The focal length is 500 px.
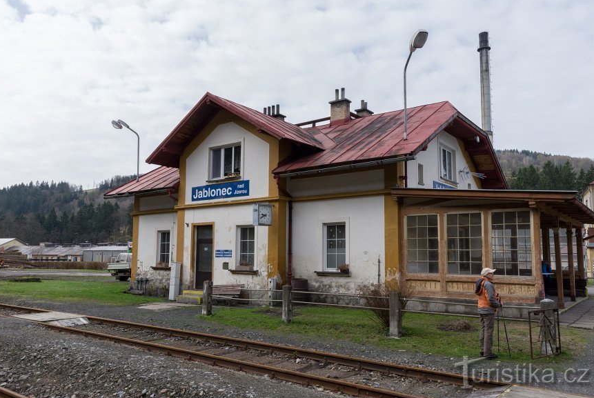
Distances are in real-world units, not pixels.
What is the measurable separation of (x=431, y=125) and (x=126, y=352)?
400 inches

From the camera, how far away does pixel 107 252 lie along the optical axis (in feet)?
224

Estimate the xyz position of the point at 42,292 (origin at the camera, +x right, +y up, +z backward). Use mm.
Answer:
(-9621, -3547, -19053)

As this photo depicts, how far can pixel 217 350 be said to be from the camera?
9172 millimetres

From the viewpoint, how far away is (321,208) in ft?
49.1

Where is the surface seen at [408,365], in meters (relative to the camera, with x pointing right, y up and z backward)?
(1.71, -2.56, -7.64)

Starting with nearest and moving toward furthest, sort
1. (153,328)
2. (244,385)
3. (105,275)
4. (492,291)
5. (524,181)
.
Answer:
(244,385), (492,291), (153,328), (105,275), (524,181)

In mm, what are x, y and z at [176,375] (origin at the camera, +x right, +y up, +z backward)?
(-1657, -2439, -6917)

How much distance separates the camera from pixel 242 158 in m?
16.4

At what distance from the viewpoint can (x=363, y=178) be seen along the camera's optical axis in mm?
14175

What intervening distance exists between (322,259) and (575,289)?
9309 millimetres

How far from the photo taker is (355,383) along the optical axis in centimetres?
693

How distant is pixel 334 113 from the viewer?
2007 centimetres

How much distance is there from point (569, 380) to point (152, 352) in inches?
262

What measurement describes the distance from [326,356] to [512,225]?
240 inches

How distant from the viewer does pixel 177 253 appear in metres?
17.7

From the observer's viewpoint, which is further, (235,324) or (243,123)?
(243,123)

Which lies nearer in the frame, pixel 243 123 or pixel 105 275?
pixel 243 123

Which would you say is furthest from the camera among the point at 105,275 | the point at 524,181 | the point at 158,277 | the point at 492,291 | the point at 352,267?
the point at 524,181

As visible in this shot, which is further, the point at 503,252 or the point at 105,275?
the point at 105,275

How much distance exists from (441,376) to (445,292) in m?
5.79

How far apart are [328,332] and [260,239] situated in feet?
18.7

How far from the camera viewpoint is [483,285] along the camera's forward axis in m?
8.14
